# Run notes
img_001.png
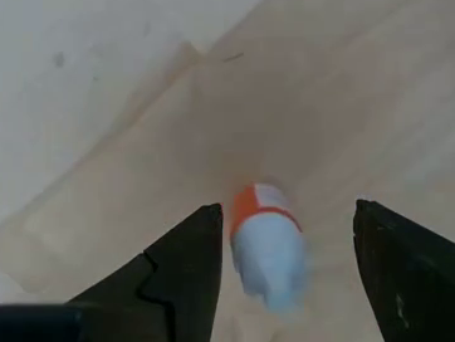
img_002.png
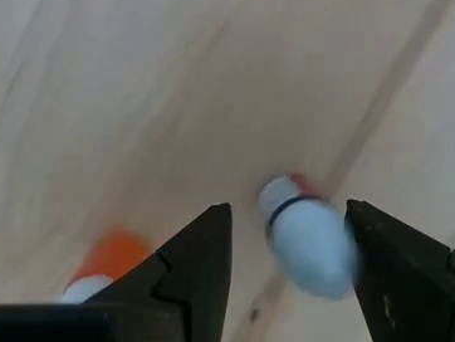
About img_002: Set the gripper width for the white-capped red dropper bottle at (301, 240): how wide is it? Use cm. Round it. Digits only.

2

